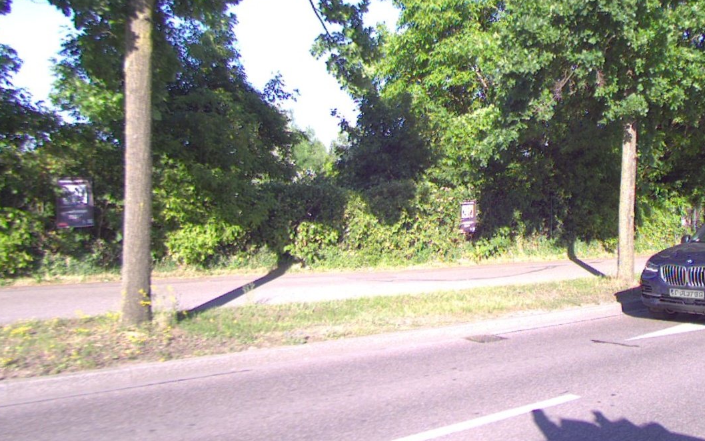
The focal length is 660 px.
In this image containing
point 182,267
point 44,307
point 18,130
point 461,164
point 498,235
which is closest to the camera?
point 44,307

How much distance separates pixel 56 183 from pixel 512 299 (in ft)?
26.8

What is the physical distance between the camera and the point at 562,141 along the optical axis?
714 inches

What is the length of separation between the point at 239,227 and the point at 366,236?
11.5 ft

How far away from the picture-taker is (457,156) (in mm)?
19692

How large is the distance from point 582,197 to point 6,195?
15.5 meters

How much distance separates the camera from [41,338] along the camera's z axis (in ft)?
25.3

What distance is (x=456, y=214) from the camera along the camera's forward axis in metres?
17.5

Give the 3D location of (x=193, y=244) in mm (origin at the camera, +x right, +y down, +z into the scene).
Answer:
(-2995, 436, 13025)

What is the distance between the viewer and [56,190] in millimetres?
12066

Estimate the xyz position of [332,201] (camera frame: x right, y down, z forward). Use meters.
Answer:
(-0.45, -0.44, 15.65)

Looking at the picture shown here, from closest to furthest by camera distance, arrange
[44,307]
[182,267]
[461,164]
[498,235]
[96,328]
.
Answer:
1. [96,328]
2. [44,307]
3. [182,267]
4. [498,235]
5. [461,164]

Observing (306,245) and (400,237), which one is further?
(400,237)

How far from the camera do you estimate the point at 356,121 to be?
70.4 ft

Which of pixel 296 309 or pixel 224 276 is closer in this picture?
pixel 296 309

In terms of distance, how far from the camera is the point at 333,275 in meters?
13.8

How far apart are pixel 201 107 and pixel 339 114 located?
5.14 meters

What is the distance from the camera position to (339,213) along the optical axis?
617 inches

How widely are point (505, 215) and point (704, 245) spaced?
9372 mm

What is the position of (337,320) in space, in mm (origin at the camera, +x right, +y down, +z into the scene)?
(-180, 1283, 8886)

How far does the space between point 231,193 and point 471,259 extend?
705cm

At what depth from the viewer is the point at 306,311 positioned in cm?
969
